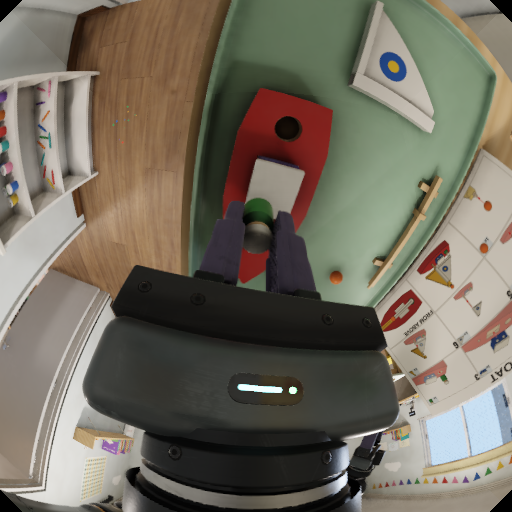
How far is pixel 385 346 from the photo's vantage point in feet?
0.200

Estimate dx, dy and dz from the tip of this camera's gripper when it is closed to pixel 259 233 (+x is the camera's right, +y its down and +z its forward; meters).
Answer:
(0.001, 0.011, -0.025)

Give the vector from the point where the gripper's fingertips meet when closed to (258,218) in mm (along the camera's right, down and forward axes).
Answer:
(1, -1, -12)

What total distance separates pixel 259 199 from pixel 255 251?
45 mm

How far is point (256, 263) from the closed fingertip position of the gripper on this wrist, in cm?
12.2

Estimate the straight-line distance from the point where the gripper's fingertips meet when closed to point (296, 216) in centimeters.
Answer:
8.5

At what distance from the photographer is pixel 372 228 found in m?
0.264

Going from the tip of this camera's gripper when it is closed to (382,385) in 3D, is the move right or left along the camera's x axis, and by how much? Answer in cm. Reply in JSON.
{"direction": "right", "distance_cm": 3.8}

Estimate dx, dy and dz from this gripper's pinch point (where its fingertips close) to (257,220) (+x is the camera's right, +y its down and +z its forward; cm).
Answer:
(0.0, 0.1, -1.2)

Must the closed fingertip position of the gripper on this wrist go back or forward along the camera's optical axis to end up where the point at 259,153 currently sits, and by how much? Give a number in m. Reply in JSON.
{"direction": "forward", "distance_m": 0.029}

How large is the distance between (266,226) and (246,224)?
0.052ft

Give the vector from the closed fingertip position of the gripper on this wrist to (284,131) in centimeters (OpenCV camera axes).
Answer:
(2.7, -9.7, 2.7)

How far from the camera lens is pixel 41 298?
125.4 centimetres

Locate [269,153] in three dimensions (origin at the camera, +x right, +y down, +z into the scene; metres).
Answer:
(0.013, -0.096, 0.180)

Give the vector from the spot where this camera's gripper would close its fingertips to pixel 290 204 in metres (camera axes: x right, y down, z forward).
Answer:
(0.031, -0.023, 0.037)

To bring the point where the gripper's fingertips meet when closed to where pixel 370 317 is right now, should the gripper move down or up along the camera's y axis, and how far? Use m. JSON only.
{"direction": "down", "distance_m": 0.049}

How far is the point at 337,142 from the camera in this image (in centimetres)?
19.6

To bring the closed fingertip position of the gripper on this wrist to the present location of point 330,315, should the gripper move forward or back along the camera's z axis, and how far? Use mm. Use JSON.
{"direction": "back", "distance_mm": 84}

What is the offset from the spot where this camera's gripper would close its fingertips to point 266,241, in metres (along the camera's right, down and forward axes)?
(0.005, 0.015, -0.021)

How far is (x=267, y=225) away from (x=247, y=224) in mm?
15
